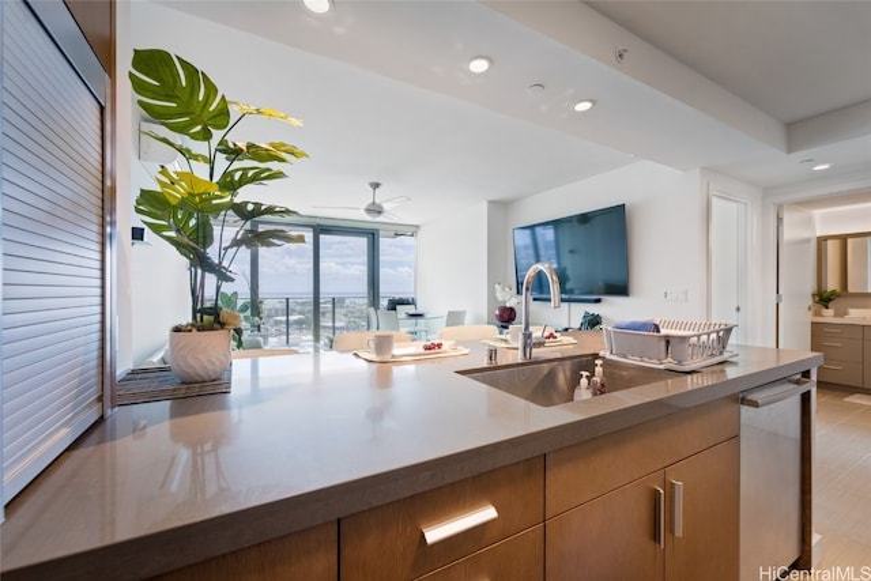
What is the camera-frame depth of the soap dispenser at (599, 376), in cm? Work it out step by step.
Edges: (598, 358), (598, 395)
Physical span across the view ≈ 13.6 cm
Span in pixels = 395 − 358 = 37 px
Focal length ≈ 360 px
Distance = focal length × physical span ÷ span in pixels = 360 × 13.6 ÷ 37 = 132.3 cm
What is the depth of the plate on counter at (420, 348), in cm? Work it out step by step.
Edges: (392, 352), (457, 346)
Physical span across the view ≈ 27.3 cm
Span in pixels = √((457 − 392)² + (352 − 346)²) = 65 px
Distance = focal length × physical span ÷ span in pixels = 360 × 27.3 ÷ 65 = 151.2 cm
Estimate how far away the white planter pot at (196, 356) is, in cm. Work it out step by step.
Edges: (168, 356), (231, 356)
Physical span across the view ≈ 17.4 cm
Span in pixels = 231 − 168 = 63 px
Distance = focal length × physical span ÷ span in pixels = 360 × 17.4 ÷ 63 = 99.4 cm
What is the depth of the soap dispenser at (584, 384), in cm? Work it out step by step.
Edges: (583, 371), (583, 400)
Physical span across the view ≈ 10.5 cm
Span in pixels = 400 − 371 = 29 px
Distance = focal length × physical span ÷ span in pixels = 360 × 10.5 ÷ 29 = 130.3 cm
